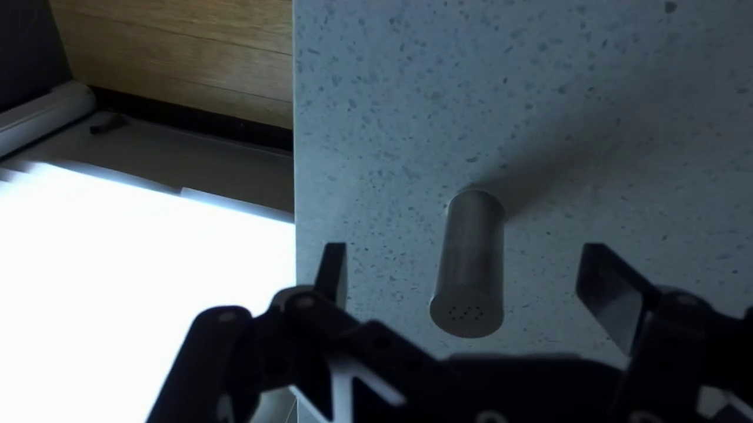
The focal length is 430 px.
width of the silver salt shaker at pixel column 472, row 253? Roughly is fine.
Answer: 3 centimetres
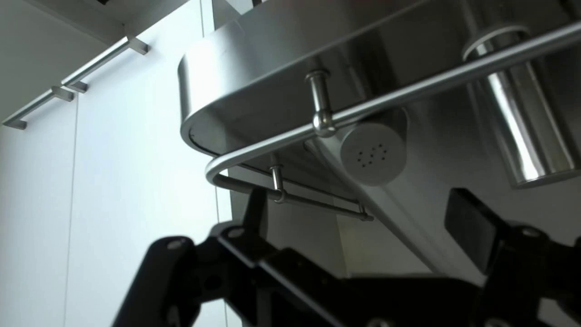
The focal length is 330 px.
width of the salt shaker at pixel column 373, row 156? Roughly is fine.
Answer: 4 centimetres
